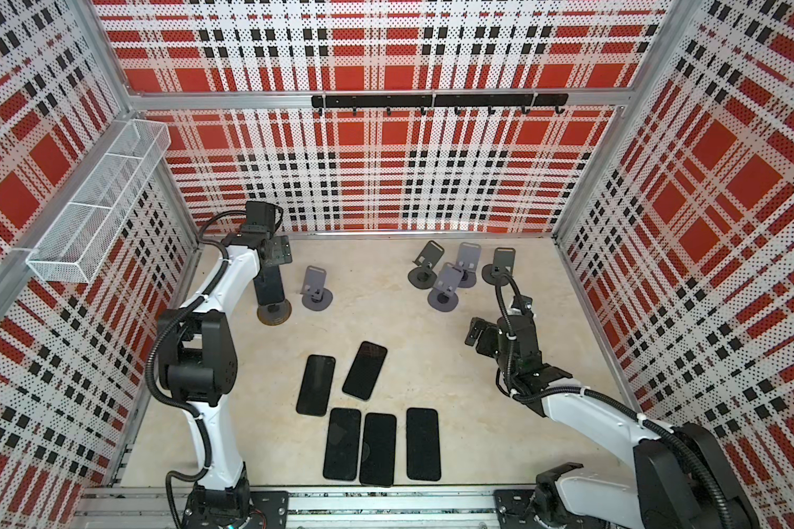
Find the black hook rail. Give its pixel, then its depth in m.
(455, 102), 0.899 m
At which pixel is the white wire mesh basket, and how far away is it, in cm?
(84, 232), 71.7 cm
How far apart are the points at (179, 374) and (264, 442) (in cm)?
38.2
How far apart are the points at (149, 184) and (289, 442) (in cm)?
76.4
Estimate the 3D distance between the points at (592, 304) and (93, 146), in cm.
132.1
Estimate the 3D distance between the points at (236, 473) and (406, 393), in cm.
40.8
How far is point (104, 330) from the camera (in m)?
0.848
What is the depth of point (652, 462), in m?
0.423
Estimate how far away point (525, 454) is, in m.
0.824
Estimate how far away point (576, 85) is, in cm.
90.8
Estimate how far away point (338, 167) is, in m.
1.095
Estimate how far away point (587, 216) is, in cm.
113.4
